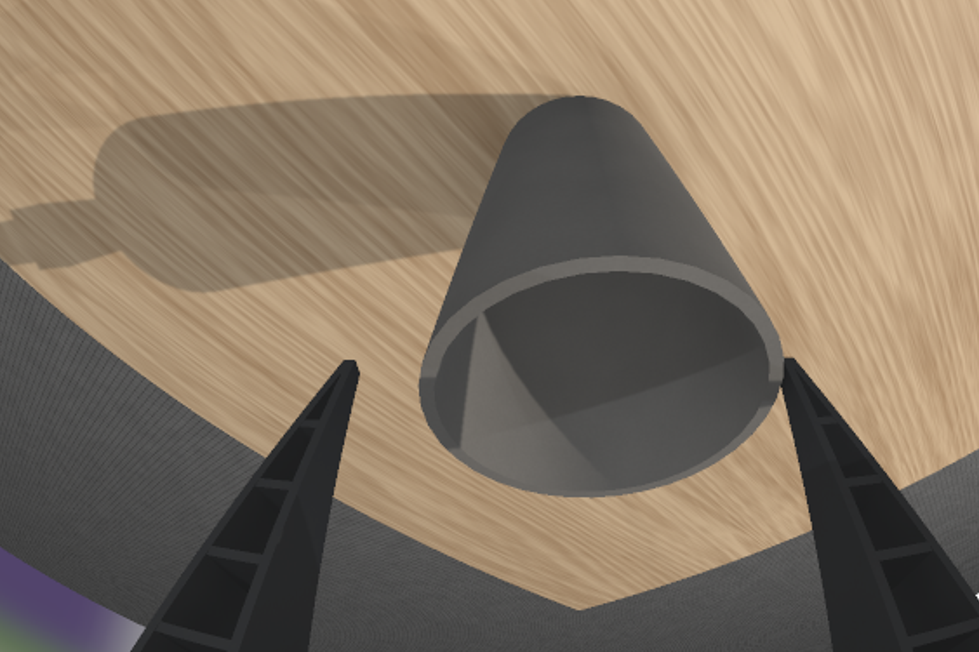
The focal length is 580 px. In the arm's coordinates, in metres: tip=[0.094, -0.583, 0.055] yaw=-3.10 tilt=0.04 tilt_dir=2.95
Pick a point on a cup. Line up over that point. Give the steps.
Cup: at (595, 341)
Spot straight below the gripper: (557, 172)
Error right in the image ≈ 0.009 m
Error up in the image ≈ -0.028 m
Image right, in the arm's axes = (cos(yaw), sin(yaw)) = (cos(-3.10), sin(-3.10)) = (-0.999, -0.042)
Image up, in the arm's axes = (-sin(yaw), cos(yaw)) = (0.042, -0.999)
Move = error right · image right + error up · image up = 0.009 · (-0.999, -0.042) + (-0.028) · (0.042, -0.999) = (-0.010, 0.028) m
Target = tip + move = (0.094, -0.583) + (-0.010, 0.028) = (0.084, -0.555) m
Distance to move = √((-0.010)² + 0.028²) = 0.030 m
Lined up before moving (within 0.02 m)? 0.030 ≥ 0.02, so no
